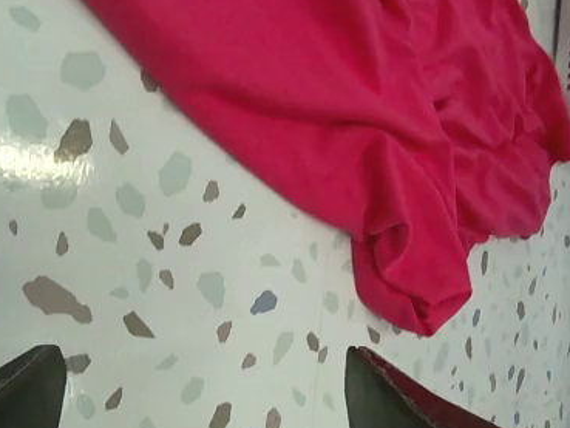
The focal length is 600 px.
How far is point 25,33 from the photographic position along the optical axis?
0.683 feet

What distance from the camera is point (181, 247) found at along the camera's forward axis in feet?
0.862

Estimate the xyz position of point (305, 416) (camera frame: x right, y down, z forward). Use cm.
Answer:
(1.1, 11.3, 33.1)

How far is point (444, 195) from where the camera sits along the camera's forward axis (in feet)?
1.270

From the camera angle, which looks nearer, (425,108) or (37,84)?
(37,84)

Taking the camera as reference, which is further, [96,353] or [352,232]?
[352,232]

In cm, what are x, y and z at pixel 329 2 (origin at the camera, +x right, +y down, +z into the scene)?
(2.1, -10.3, 30.6)

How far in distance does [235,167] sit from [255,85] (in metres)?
0.039

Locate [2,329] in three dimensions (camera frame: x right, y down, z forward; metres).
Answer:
(-0.099, 0.040, 0.201)

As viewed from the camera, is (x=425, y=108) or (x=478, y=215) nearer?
(x=425, y=108)

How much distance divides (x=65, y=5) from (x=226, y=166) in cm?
9.8

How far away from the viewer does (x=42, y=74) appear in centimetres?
21.3

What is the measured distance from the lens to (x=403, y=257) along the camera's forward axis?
0.357 meters

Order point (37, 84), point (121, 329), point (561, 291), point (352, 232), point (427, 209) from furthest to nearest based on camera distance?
point (561, 291)
point (427, 209)
point (352, 232)
point (121, 329)
point (37, 84)

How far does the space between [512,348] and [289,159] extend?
0.355 m

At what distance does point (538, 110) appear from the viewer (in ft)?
1.754

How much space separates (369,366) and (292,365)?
0.204m

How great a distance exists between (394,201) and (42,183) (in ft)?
0.629

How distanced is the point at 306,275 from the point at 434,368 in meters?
0.171

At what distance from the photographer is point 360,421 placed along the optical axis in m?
0.130

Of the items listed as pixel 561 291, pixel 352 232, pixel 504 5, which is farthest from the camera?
pixel 561 291

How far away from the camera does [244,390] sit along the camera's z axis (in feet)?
0.966

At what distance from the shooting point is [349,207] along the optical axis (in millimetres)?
340
